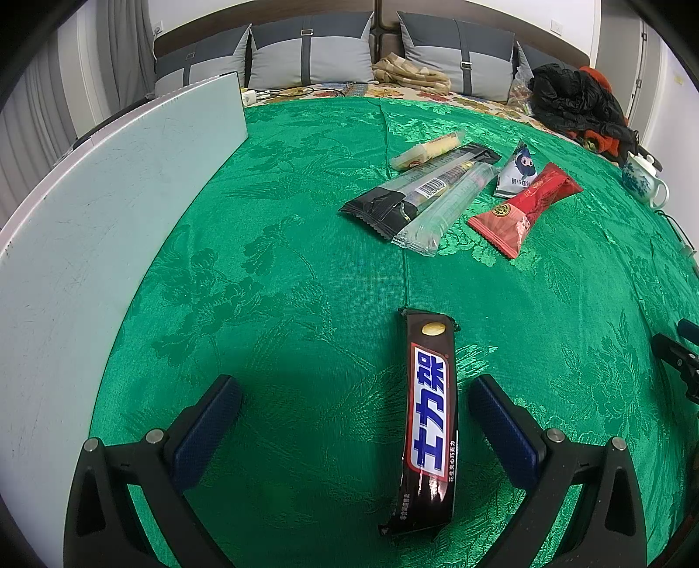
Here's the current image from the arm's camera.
The point at [425, 209] has a depth from the camera of 16.8 cm.
As the crow flies, the point at [386, 222] to the point at [425, 209] is 3.0 cm.
The camera sees the point at [345, 213] at a depth of 18.0 cm.
Judging by eye, the point at [301, 143] is 26.3 cm from the camera.
The point at [386, 222] is at a depth of 16.2 cm.
The actual distance between the point at [345, 213] and the point at [428, 379] is close to 12.9 cm.
Of the two, the point at [354, 143] and the point at [261, 421], the one nearest the camera is the point at [261, 421].
The point at [428, 379] lies at roughly 9.2 cm from the camera.
